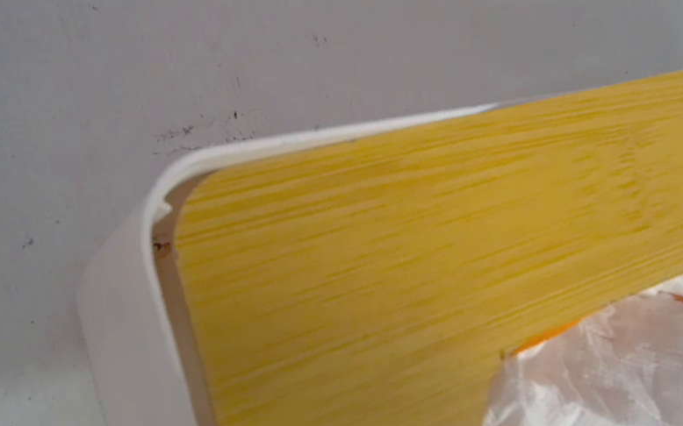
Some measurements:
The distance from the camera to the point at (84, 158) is 17.4 centimeters.
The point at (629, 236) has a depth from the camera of 13.6 centimeters.
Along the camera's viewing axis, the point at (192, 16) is 20.1 centimeters out.
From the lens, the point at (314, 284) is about 9.5 centimeters away.
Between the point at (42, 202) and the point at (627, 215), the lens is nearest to the point at (627, 215).
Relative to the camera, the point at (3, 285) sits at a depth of 15.7 centimeters.
